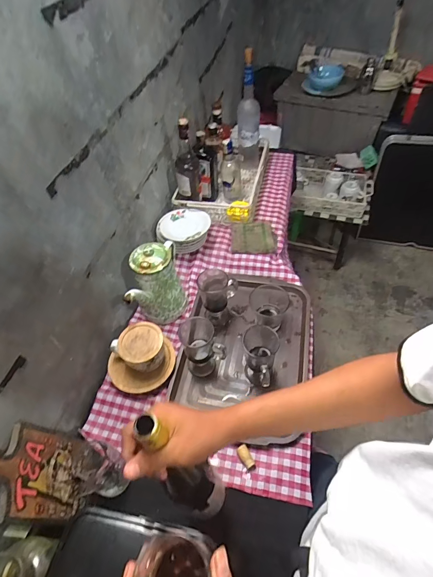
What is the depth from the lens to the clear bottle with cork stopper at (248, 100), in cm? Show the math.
Edges: (248, 47), (248, 147)
Actual size across the view ~ 32.3 cm
Apparent size = 147 - 47 = 100 px
Focal length ~ 330 px
Depth = focal length * actual size / apparent size = 330 * 32.3 / 100 = 106.6 cm
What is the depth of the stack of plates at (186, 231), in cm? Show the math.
Edges: (156, 228), (209, 228)
Actual size across the view ~ 16.2 cm
Apparent size = 209 - 156 = 53 px
Depth = focal length * actual size / apparent size = 330 * 16.2 / 53 = 100.9 cm
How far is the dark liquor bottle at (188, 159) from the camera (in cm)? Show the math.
Edges: (184, 117), (189, 200)
Actual size across the view ~ 24.2 cm
Apparent size = sqrt((189 - 184)**2 + (200 - 117)**2) = 83 px
Depth = focal length * actual size / apparent size = 330 * 24.2 / 83 = 96.2 cm
